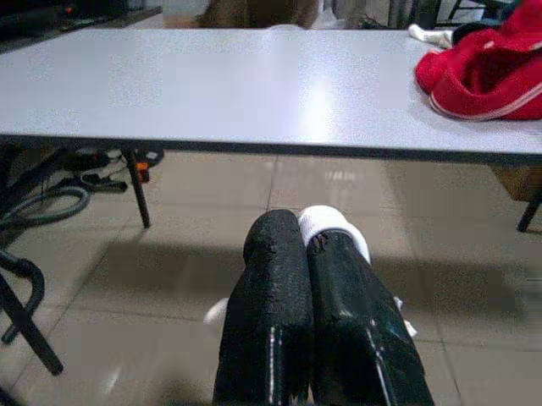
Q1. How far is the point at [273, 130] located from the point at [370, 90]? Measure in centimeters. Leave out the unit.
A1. 18.8

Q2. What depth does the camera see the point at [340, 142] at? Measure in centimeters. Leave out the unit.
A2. 38.6

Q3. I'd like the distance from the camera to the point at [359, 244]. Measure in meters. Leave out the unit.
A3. 0.082

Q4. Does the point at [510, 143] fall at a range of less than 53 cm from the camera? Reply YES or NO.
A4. YES

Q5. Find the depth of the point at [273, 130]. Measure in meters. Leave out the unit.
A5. 0.411

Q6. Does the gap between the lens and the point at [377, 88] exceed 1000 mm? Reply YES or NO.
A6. NO

